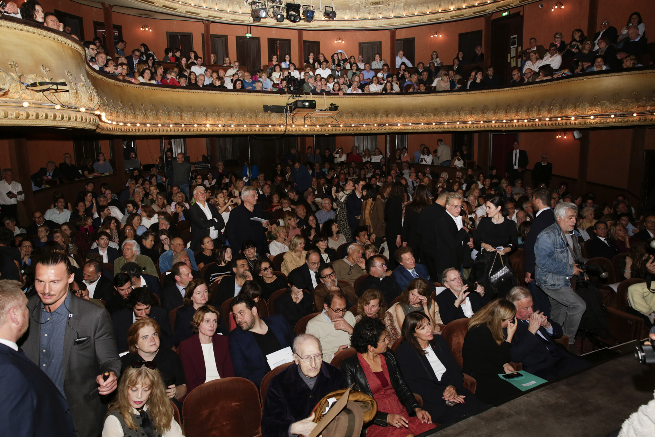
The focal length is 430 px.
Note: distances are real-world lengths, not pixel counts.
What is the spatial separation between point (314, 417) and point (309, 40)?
16.2 m

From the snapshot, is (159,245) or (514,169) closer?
(159,245)

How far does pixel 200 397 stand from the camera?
2.84 metres

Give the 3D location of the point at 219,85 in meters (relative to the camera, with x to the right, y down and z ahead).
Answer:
(-2.84, -3.49, 11.25)

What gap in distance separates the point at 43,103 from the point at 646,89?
10509mm

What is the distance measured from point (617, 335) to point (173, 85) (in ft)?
32.1

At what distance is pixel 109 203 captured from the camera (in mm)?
8852

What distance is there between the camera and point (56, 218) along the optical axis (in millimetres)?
7844

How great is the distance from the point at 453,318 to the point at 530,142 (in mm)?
11534

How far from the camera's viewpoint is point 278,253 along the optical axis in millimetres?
6402

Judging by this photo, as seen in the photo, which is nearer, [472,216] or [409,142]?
[472,216]

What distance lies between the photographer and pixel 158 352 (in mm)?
3252

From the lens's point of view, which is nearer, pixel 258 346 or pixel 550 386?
pixel 550 386

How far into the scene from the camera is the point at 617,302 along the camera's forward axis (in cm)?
466

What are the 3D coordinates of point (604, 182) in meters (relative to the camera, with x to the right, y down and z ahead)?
(7.38, -0.96, 11.41)

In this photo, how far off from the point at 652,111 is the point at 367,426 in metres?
9.18

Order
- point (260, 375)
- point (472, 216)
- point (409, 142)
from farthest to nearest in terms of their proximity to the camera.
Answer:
1. point (409, 142)
2. point (472, 216)
3. point (260, 375)

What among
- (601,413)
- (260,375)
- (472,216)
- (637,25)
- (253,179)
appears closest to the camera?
(601,413)

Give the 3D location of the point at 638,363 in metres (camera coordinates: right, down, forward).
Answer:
(2.11, 0.98, 2.89)

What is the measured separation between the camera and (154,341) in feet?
10.4

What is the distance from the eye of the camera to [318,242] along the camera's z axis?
5875 millimetres

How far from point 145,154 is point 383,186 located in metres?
10.2

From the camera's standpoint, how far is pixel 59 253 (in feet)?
8.29
